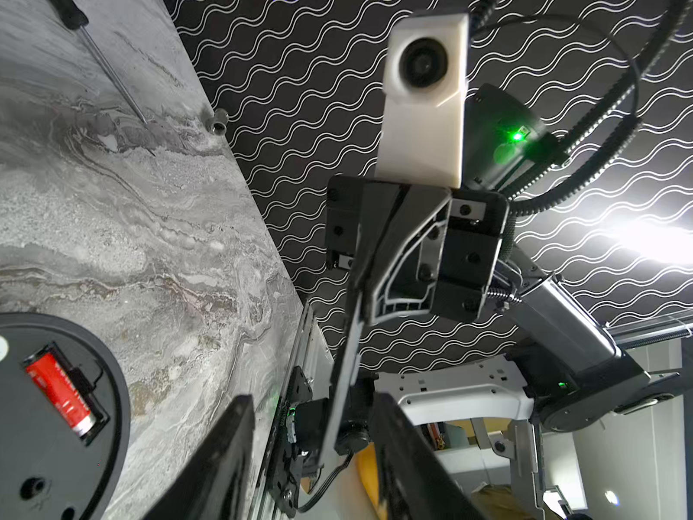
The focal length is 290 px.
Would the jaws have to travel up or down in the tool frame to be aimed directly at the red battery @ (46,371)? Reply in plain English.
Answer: To aim directly at the red battery @ (46,371), the end effector must shift, in its own frame, down.
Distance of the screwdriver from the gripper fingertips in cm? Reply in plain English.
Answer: The straight-line distance between the gripper tips and the screwdriver is 41.8cm.
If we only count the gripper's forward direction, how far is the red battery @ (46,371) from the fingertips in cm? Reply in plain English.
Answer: Ignoring sideways offset, the red battery is ahead of the fingertips along the tool axis by 4.7cm.
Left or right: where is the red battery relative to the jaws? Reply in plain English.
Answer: With the gripper as reference, the red battery sits to the left.
